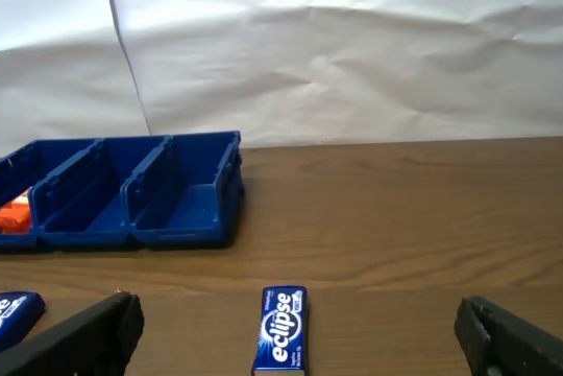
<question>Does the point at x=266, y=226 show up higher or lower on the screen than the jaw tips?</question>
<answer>higher</answer>
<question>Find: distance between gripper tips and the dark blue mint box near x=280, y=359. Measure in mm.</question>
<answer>168</answer>
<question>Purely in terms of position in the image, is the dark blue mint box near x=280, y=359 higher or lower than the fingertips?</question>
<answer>lower</answer>
